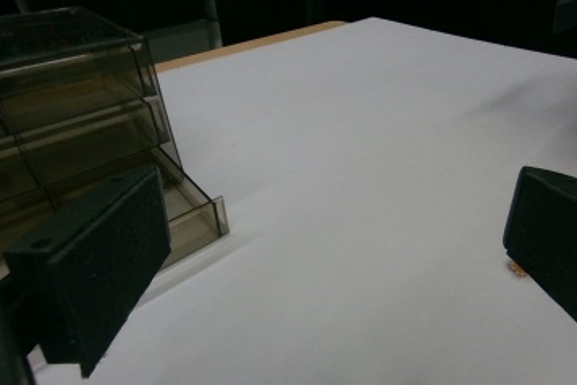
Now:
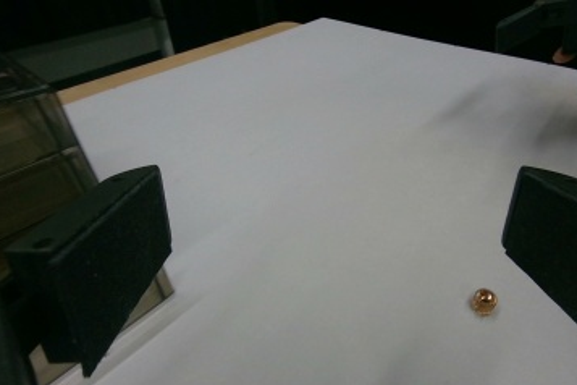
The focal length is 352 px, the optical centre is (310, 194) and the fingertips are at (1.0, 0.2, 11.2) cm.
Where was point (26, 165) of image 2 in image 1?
[112, 107]
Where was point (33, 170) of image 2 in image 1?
[117, 112]
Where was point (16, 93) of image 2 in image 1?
[115, 40]
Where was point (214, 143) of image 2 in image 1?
[266, 117]
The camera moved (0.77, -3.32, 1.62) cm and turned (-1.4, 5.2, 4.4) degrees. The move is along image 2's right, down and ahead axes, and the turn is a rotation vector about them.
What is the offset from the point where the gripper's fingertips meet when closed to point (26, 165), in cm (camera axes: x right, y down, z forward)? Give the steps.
Same point in image 1: (112, 107)
Lens distortion: small
Without the rotation = (112, 107) rotated by (1.4, -5.2, -4.4) degrees = (59, 110)
Disparity in y = 110 − 165 = -55 px
Pixels from centre = 110 − 194 = -84 px
Depth = (focal length × move down − pixels from centre × move ahead) / disparity = (352 × (-3.32) − (-84) × 1.62) / (-55) = (-1168.64 − (-136.08)) / (-55) = -1032.56 / (-55) = 18.8 cm
Right of the camera ≈ -15.4 cm
Down from the camera ≈ -1.5 cm
From the fingertips = (right, down, depth) − fingertips = (-15.4, -1.5, 18.8) − (1.0, 0.2, 11.2) = (-16.4, -1.7, 7.6) cm
Would closing now pinch that exact spot? no
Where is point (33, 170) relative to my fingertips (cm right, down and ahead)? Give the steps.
Same point in image 1: (117, 112)
Lens distortion: small
Without the rotation = (117, 112) rotated by (1.4, -5.2, -4.4) degrees = (65, 115)
Disparity in y = 115 − 170 = -55 px
Pixels from centre = 115 − 194 = -79 px
Depth = (focal length × move down − pixels from centre × move ahead) / disparity = (352 × (-3.32) − (-79) × 1.62) / (-55) = (-1168.64 − (-127.98)) / (-55) = -1040.66 / (-55) = 18.9 cm
Right of the camera ≈ -15.1 cm
Down from the camera ≈ -1.3 cm
From the fingertips = (right, down, depth) − fingertips = (-15.1, -1.3, 18.9) − (1.0, 0.2, 11.2) = (-16.1, -1.5, 7.7) cm
Would closing now pinch that exact spot? no
